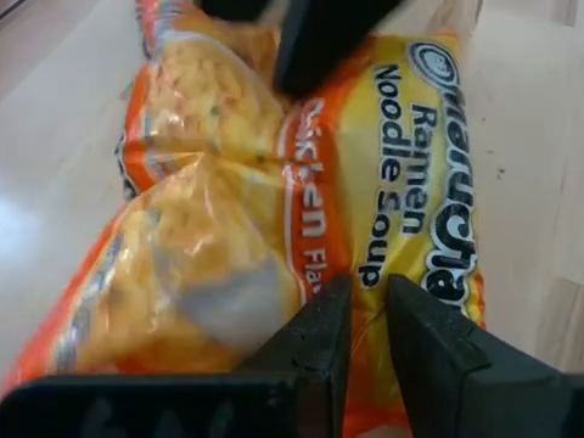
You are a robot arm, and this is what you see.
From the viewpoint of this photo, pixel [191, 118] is 110 millimeters away.
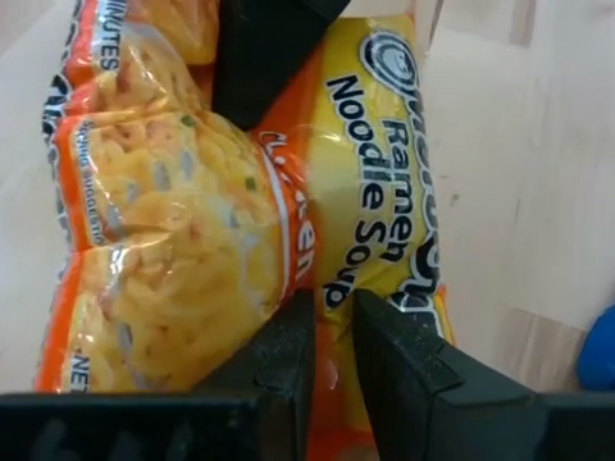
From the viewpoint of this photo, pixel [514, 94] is 178 millimeters away.
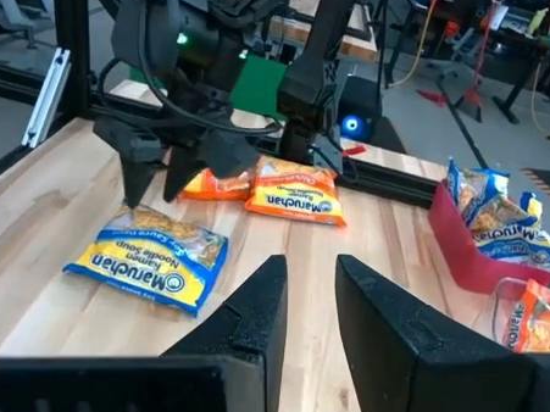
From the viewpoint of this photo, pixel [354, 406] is 363 millimeters away.
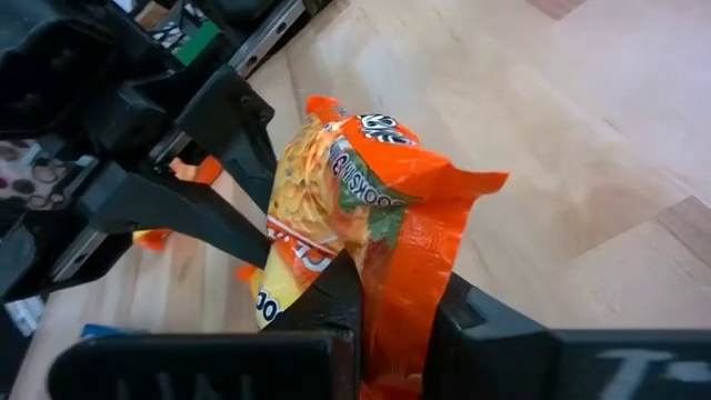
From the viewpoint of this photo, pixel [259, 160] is 147 millimeters away.
